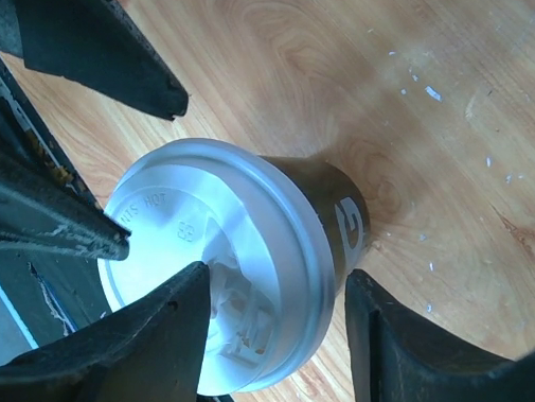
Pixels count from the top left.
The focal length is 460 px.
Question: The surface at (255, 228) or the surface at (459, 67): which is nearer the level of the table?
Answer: The surface at (459, 67) is lower.

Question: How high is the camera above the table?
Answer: The camera is at 21.3 centimetres.

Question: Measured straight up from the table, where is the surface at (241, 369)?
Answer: It's 10.8 centimetres up.

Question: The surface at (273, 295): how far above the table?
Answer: Its height is 10.4 centimetres.

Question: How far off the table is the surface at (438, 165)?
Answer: It's 0.0 centimetres up.

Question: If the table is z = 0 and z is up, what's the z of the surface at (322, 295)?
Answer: Its height is 9.3 centimetres.

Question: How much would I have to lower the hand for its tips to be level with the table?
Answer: The tips are 8.9 centimetres up.

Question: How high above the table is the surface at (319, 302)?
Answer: It's 9.4 centimetres up.

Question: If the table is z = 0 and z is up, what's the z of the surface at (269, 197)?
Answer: Its height is 9.6 centimetres.

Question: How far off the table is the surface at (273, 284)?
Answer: Its height is 10.4 centimetres.

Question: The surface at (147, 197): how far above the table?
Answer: Its height is 10.6 centimetres.

